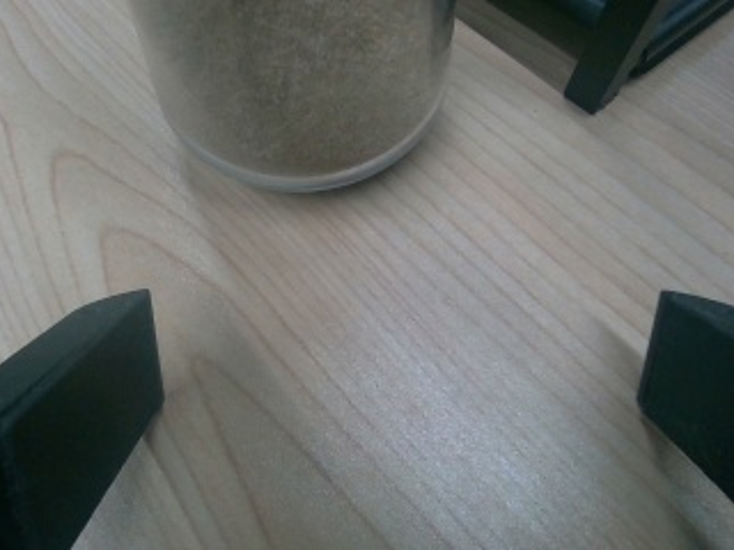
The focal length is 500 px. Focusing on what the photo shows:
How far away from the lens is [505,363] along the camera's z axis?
0.392 ft

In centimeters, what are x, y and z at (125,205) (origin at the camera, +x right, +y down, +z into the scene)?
(-6.9, -2.0, 13.9)

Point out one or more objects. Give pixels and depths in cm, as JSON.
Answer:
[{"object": "sandy jar", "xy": [299, 79], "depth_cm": 10.3}]

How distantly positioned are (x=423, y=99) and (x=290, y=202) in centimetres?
4.6

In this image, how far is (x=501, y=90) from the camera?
0.162 meters

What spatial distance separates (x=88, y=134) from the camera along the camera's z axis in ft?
0.496

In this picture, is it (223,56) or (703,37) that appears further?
(703,37)

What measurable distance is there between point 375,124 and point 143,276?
7.1 centimetres

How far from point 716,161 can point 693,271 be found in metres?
0.041

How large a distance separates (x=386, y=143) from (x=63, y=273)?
9.1cm

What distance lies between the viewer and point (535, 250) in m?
0.134

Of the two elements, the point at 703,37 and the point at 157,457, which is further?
the point at 703,37

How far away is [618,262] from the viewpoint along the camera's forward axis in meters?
0.133

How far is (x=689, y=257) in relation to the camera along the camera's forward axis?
0.134m

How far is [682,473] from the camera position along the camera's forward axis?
0.360ft

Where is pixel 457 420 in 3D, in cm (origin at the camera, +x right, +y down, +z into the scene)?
(2.0, 3.3, 11.3)

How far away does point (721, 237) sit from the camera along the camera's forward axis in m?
0.137

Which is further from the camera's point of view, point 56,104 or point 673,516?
point 56,104
